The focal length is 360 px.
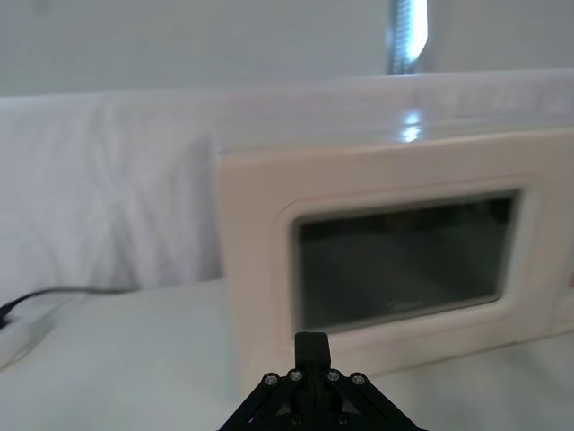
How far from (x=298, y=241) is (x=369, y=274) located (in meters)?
0.081

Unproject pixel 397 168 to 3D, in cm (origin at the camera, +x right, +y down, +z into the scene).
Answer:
(8.7, -3.8, 28.7)

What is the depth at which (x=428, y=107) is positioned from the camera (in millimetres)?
639

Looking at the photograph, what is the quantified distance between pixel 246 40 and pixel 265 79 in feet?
0.285

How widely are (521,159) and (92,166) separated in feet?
1.889

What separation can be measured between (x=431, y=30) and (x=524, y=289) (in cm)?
70.3

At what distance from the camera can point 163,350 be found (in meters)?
0.433

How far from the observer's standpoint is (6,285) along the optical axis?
59.4 cm

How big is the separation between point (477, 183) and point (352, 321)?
0.171 m

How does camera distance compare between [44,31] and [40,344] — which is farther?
[44,31]

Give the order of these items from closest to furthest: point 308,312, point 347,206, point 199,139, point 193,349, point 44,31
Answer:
point 347,206 < point 308,312 < point 193,349 < point 199,139 < point 44,31

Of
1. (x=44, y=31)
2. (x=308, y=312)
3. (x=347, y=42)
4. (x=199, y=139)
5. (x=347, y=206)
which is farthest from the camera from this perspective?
(x=347, y=42)

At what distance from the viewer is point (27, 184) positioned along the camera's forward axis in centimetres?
55.0

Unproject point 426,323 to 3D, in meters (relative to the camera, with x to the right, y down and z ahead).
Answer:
(0.140, 0.111, 0.364)

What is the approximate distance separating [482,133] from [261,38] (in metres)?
0.590

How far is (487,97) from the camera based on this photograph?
66.7 cm

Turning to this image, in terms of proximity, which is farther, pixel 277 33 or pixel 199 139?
pixel 277 33

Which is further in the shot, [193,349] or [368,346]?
[193,349]

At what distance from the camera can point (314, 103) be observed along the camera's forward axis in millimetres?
595

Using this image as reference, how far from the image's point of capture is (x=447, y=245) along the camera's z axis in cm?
33.9

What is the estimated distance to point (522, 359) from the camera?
38.8 cm

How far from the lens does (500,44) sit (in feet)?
2.940

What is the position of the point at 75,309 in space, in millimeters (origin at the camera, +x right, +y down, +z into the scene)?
(-323, 141, 530)
